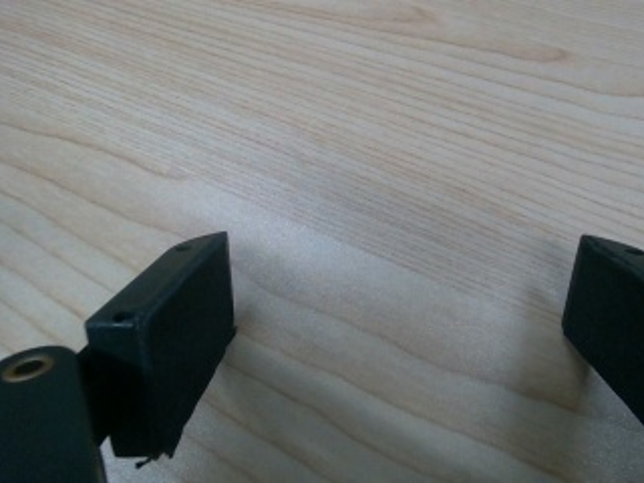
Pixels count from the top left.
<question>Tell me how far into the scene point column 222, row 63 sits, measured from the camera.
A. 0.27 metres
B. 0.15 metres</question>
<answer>B</answer>
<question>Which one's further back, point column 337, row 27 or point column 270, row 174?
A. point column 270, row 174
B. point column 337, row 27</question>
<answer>B</answer>
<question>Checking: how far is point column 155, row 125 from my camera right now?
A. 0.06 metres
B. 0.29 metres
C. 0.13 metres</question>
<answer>C</answer>
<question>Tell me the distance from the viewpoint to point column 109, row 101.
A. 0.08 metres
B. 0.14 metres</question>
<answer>B</answer>
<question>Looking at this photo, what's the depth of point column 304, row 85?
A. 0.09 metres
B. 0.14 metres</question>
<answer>B</answer>
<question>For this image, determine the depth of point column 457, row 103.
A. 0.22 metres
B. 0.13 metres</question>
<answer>B</answer>
